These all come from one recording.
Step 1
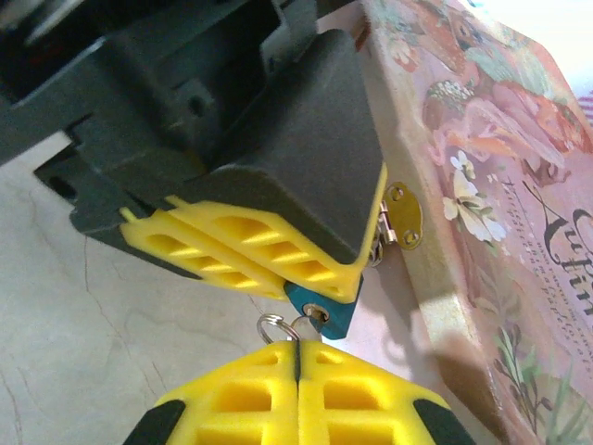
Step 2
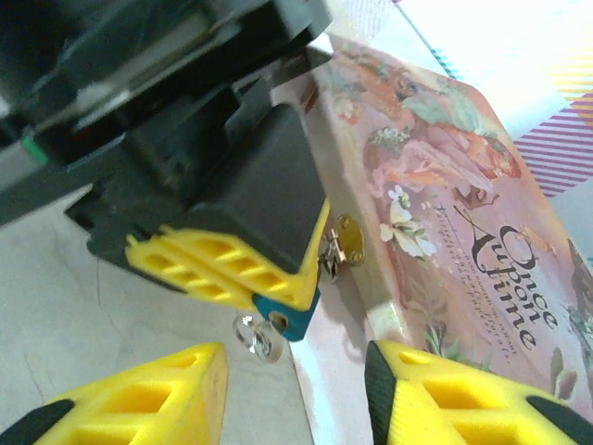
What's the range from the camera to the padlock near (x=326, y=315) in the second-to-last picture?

0.106 meters.

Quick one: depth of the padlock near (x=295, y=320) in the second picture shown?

0.127 meters.

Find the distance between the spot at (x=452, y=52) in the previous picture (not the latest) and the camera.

Approximately 0.164 meters.

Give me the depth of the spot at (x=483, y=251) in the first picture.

Depth: 0.119 meters.

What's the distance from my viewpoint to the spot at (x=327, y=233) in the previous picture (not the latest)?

That's 0.064 meters.

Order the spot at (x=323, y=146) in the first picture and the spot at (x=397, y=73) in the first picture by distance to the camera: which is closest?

It looks like the spot at (x=323, y=146) in the first picture is nearer.

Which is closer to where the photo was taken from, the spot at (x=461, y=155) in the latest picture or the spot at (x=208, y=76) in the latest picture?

That's the spot at (x=208, y=76) in the latest picture.

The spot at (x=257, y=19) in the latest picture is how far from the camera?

0.069 meters, roughly.

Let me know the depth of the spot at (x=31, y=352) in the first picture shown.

Looks like 0.119 meters.

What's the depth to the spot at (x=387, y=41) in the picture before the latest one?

That's 0.137 meters.

